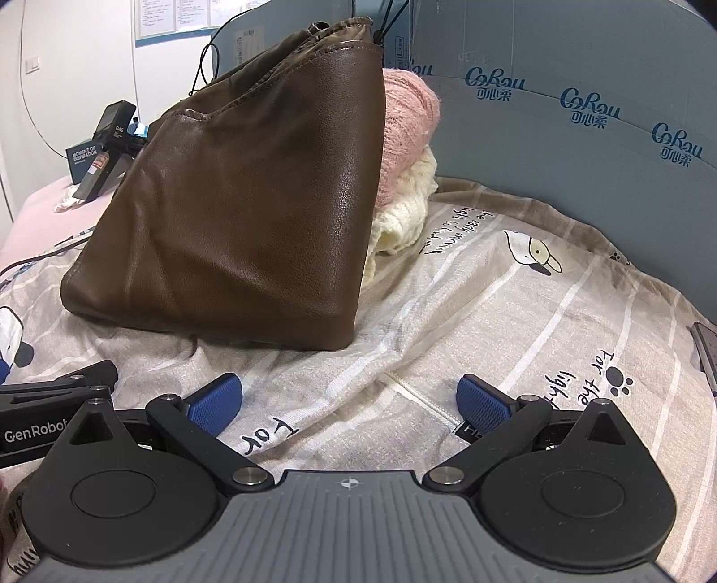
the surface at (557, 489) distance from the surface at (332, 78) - 6.2 in
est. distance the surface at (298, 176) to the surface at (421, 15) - 9.3 in
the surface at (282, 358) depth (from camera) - 5.4 in
